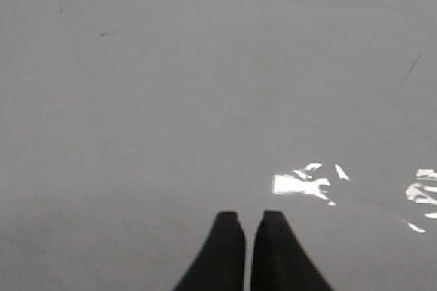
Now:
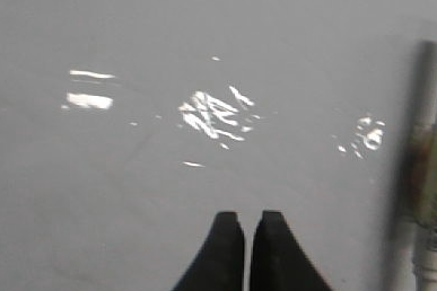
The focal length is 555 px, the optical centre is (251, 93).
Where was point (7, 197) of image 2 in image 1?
[291, 114]
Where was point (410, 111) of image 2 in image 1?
out of view
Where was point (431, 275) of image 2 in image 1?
out of view
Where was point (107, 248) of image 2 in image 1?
[396, 163]
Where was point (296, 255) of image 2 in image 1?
on the gripper
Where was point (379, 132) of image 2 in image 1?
out of view
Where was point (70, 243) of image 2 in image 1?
[357, 157]
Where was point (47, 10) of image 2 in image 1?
out of view
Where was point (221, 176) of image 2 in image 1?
out of view
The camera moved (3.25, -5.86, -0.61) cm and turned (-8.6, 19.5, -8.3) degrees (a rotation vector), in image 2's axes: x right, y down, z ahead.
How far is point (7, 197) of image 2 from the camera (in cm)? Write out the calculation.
In image 1: (291, 114)
Lens distortion: small
Without the rotation = (291, 114) rotated by (8.6, -19.5, 8.3) degrees = (101, 21)
Disparity in y = 21 − 197 = -176 px
Pixels from centre = 21 − 93 = -72 px
Depth = (focal length × move down − pixels from centre × move ahead) / disparity = (555 × (-5.86) − (-72) × (-0.61)) / (-176) = (-3252.3 − 43.92) / (-176) = -3296.22 / (-176) = 18.7 cm
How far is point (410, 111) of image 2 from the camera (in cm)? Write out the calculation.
In image 1: out of view, so can't triangulate
Estimated depth ≈ 24.4 cm
